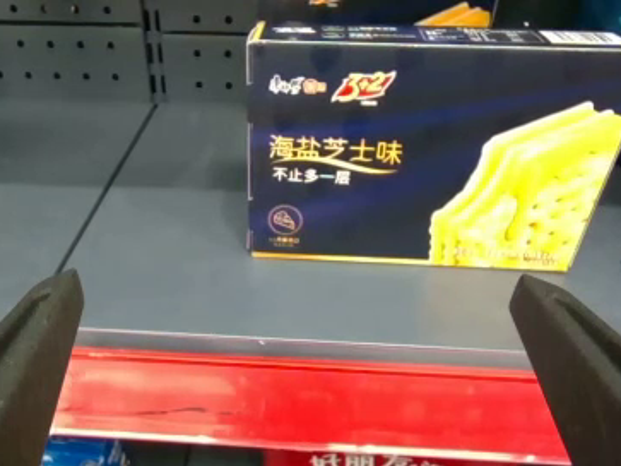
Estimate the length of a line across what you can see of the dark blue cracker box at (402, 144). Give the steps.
Actual size ≈ 15.8 cm
Opposite edges: (250, 139), (616, 153)
Apparent size = sqrt((616 - 250)^2 + (153 - 139)^2) = 366 px
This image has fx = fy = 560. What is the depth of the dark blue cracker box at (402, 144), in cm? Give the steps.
Distance from the camera = focal length * actual size / apparent size = 560 * 15.8 / 366 = 24.2 cm
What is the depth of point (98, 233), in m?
0.31
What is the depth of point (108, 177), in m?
0.36
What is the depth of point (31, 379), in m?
0.10
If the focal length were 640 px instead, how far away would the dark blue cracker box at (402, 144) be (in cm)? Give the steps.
Distance from the camera = focal length * actual size / apparent size = 640 * 15.8 / 366 = 27.6 cm
